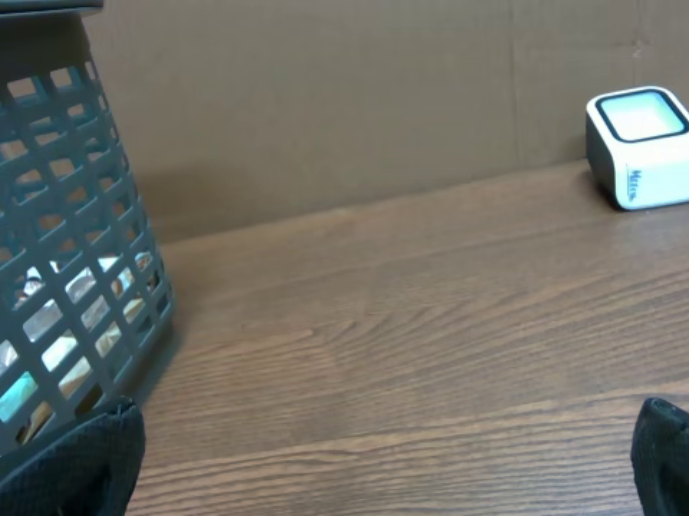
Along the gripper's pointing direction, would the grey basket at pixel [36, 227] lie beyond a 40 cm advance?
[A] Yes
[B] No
B
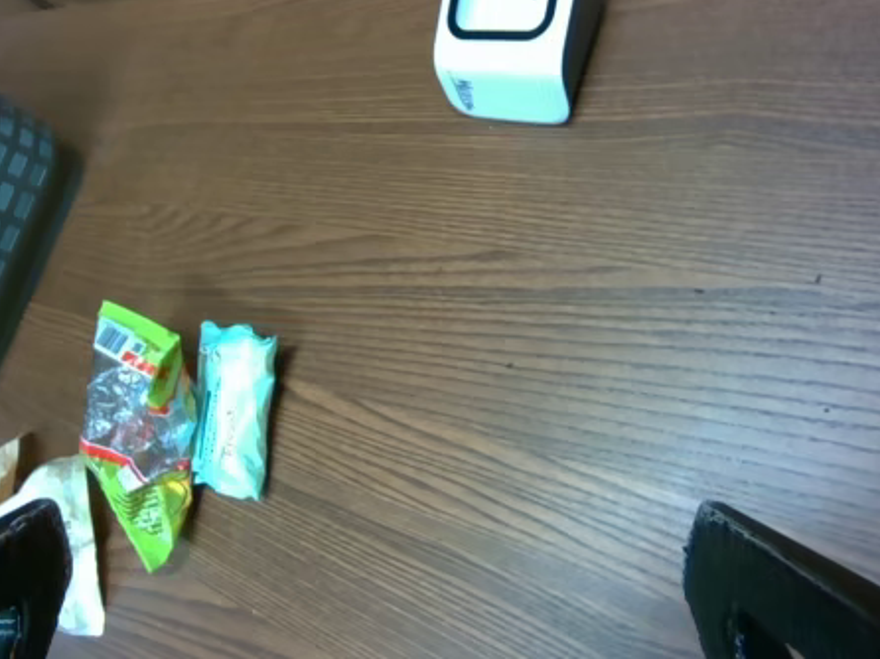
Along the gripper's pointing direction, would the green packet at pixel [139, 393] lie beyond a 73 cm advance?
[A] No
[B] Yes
A
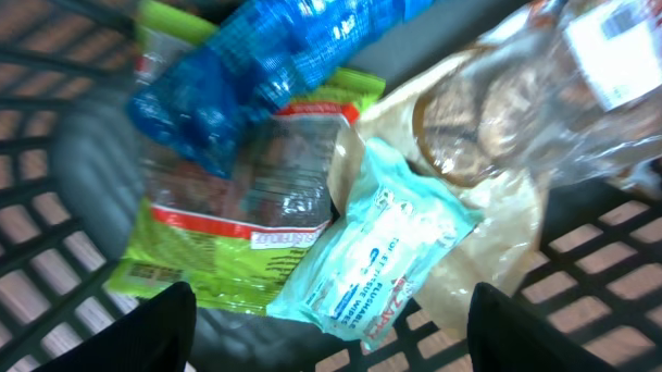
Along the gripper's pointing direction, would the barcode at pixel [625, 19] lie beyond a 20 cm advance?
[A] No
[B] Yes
A
